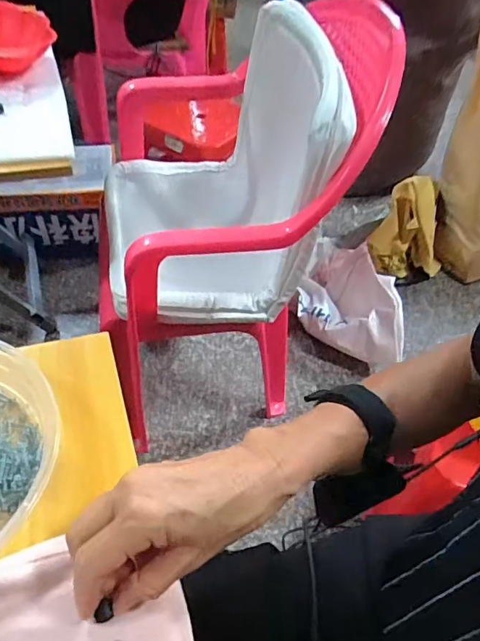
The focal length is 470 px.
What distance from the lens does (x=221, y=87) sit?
86.9 cm

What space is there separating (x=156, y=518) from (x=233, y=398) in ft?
2.566

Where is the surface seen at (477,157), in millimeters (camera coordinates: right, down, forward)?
(564, -374, 1205)

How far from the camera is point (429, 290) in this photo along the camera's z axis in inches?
50.82

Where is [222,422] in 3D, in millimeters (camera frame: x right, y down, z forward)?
(-38, 220, 976)

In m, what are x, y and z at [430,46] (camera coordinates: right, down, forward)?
(0.467, -0.655, 1.289)

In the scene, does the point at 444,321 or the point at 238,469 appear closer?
the point at 238,469

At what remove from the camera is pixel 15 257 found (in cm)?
119.9

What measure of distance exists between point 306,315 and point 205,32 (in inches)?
43.54

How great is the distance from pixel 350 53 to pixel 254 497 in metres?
0.658

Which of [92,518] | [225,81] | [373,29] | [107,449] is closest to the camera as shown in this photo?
[92,518]

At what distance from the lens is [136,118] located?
46.32 inches

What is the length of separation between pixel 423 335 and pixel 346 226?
0.424 m

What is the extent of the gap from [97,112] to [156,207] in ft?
2.033

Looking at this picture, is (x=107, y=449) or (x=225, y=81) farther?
(x=225, y=81)

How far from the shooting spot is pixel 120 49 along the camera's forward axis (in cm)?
140.1

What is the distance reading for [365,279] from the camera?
3.550ft

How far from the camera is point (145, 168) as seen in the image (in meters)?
0.925

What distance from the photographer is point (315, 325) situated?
1089 millimetres

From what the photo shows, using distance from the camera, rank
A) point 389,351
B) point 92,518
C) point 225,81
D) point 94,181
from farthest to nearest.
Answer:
1. point 94,181
2. point 389,351
3. point 225,81
4. point 92,518

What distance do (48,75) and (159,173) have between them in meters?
0.220

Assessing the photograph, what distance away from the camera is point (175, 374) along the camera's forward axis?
3.480ft

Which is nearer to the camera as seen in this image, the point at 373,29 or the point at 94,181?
the point at 373,29
